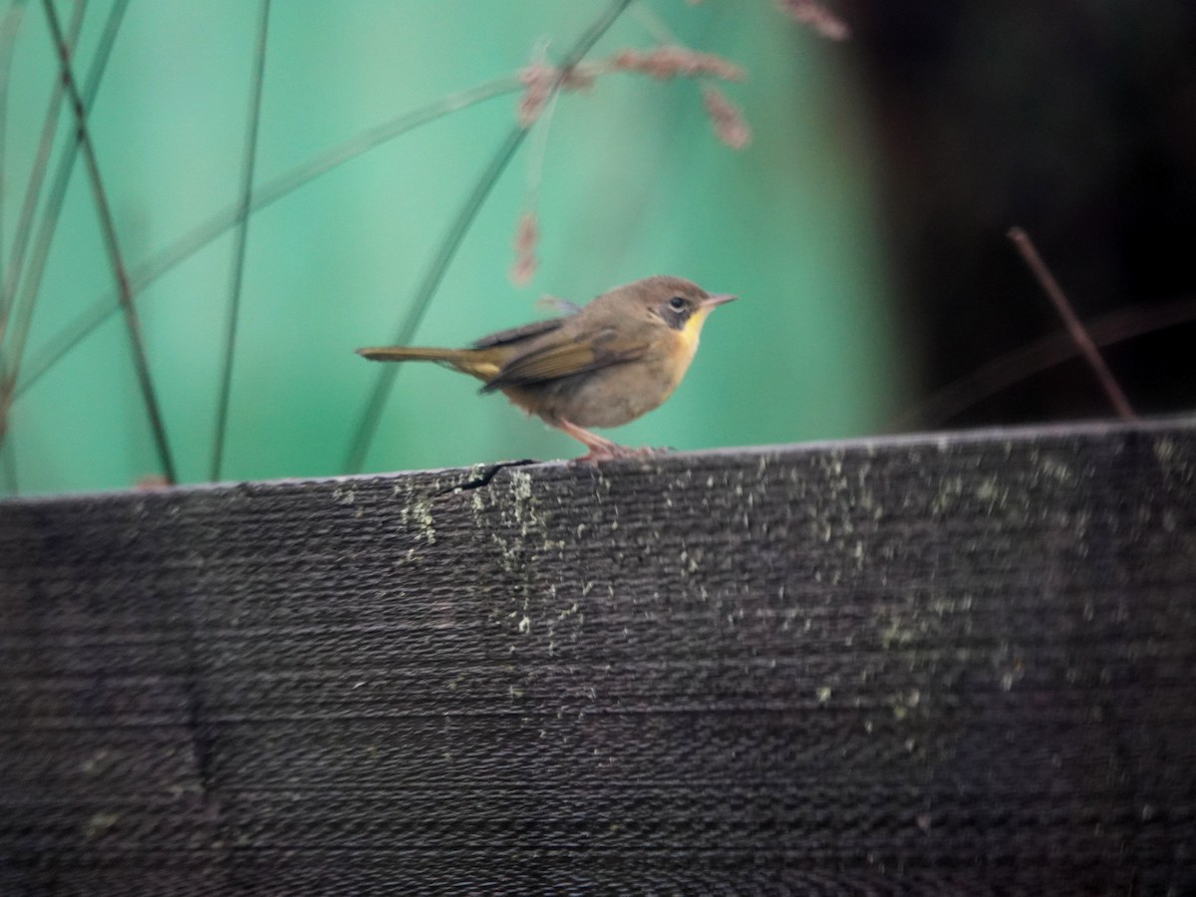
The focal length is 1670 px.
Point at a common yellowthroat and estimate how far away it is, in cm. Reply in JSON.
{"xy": [587, 359], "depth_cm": 51.7}
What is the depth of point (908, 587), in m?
0.318
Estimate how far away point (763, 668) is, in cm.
32.4
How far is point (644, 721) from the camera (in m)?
0.329
